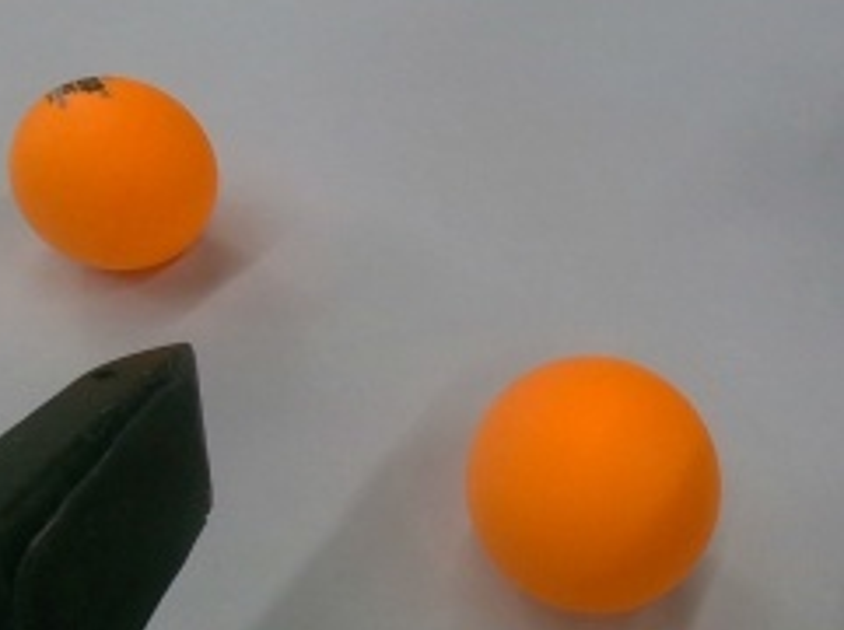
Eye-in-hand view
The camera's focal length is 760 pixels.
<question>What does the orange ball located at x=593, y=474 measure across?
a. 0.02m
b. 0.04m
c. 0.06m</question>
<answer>b</answer>
